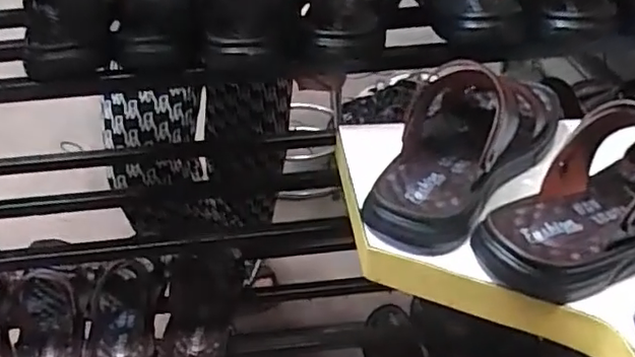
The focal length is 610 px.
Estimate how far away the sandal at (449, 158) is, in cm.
55.4
